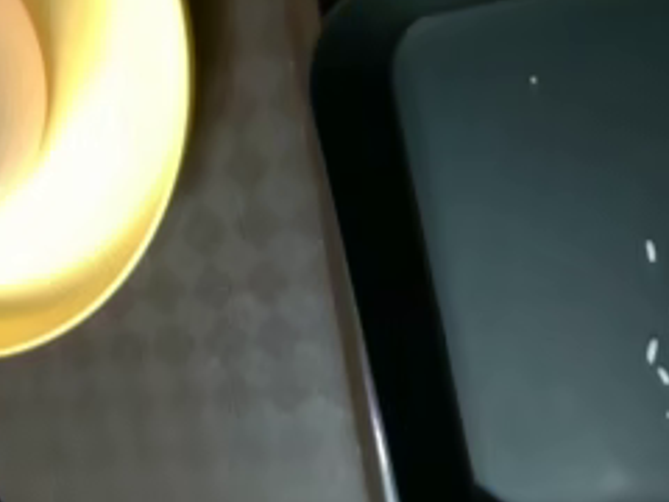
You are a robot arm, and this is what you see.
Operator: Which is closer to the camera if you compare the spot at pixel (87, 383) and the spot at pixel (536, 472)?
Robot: spot at pixel (536, 472)
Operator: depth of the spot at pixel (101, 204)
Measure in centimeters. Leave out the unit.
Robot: 28
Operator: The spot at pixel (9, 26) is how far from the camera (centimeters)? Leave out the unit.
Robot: 25
